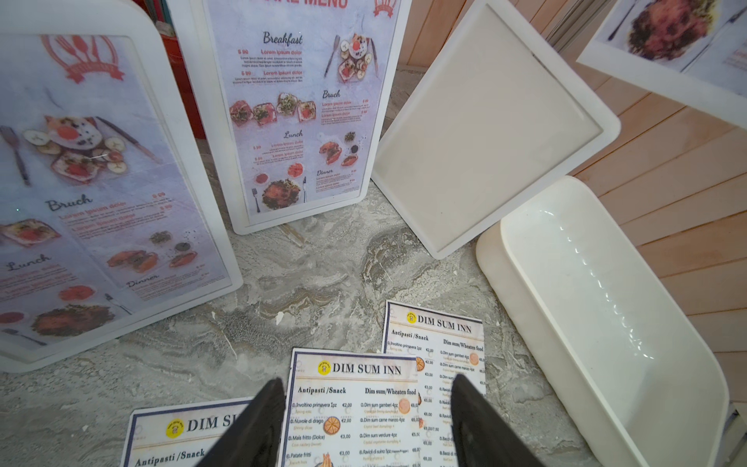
Could you tell me the side and height adjustment to line the gripper up with the SPECIAL MENU sheet near (351,422)?
=> Left: 1.5 cm and down: 18.0 cm.
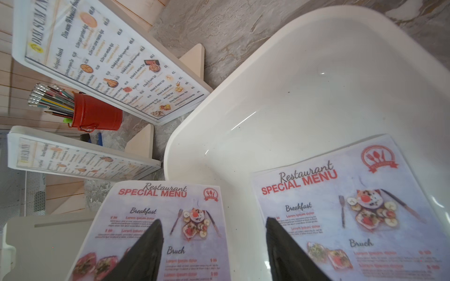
Could you tell me the side and height adjustment to line the gripper up with the menu holder near (78,41)?
=> Left: 16.2 cm and up: 10.1 cm.
